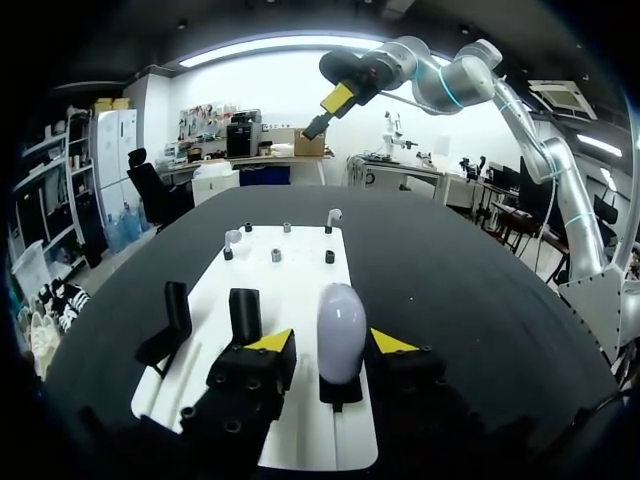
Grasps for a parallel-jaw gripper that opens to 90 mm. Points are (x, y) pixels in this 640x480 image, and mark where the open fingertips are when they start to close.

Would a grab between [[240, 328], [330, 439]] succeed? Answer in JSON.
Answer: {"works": false, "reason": "misses"}

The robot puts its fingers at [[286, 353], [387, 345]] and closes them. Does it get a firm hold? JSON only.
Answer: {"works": true}

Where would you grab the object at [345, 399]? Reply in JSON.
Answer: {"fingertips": [[296, 349], [379, 349]]}

